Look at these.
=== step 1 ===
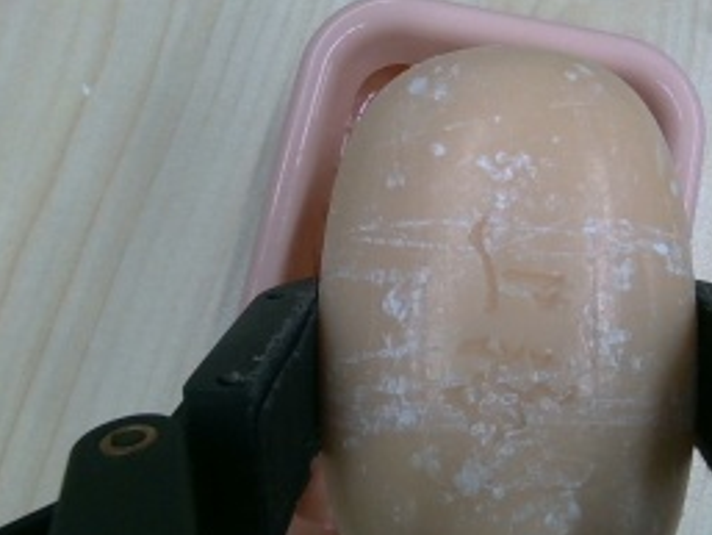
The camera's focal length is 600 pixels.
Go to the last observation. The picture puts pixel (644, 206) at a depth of eight centimetres.
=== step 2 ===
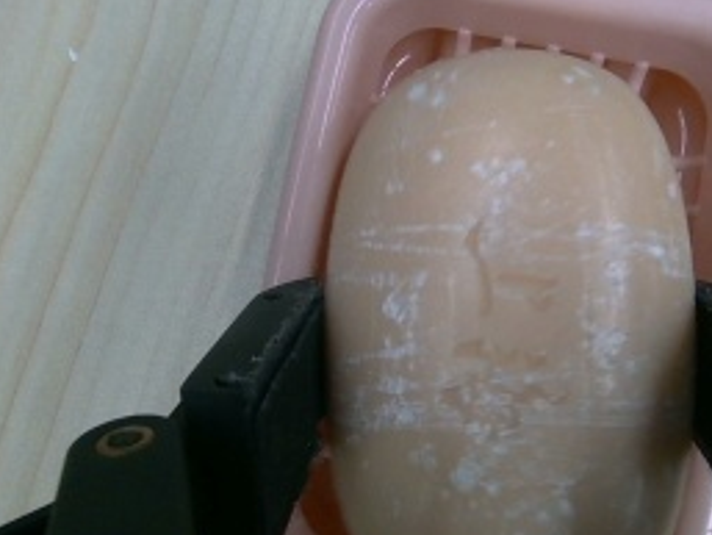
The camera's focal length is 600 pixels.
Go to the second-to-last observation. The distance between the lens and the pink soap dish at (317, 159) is thirteen centimetres.
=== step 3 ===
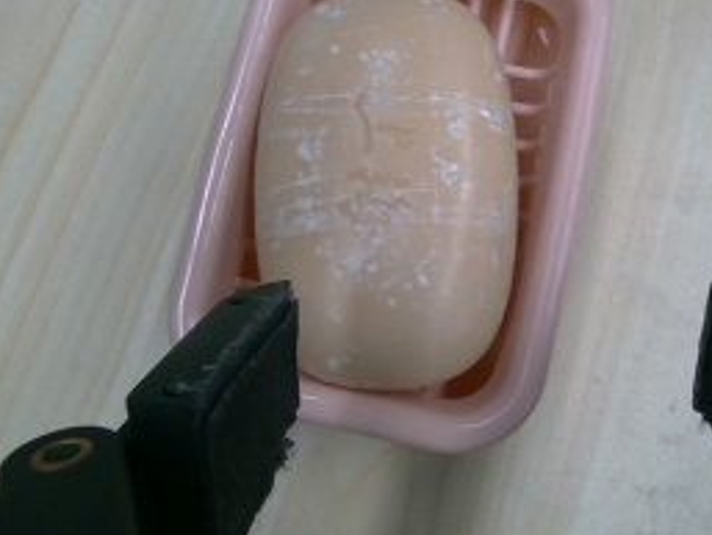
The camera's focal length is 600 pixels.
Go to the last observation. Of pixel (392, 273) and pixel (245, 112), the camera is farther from pixel (245, 112).
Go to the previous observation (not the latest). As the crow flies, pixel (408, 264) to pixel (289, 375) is two centimetres.
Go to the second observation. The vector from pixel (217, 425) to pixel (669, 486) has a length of six centimetres.
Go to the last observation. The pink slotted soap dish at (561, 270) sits thirteen centimetres from the camera.
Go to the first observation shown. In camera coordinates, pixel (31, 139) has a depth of seventeen centimetres.
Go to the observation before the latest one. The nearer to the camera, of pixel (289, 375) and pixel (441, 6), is pixel (289, 375).
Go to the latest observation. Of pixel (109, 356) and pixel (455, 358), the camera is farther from pixel (109, 356).
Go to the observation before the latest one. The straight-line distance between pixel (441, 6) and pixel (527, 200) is six centimetres.
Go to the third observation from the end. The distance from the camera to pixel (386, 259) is eight centimetres.
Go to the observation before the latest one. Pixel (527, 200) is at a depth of seven centimetres.
